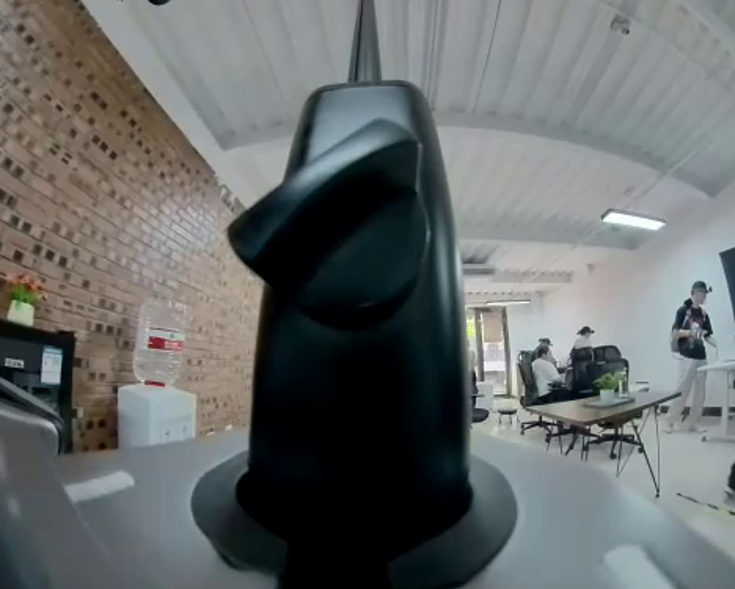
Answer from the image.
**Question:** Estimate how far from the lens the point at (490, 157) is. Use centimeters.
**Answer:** 171.3 centimeters

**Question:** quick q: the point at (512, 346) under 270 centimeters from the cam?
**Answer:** no

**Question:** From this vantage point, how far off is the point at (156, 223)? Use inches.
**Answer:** 38.1 inches

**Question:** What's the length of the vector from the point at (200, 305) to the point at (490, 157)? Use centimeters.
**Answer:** 246.3 centimeters

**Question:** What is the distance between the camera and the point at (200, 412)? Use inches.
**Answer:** 48.9 inches

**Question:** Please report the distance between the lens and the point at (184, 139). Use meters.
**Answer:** 1.063 meters

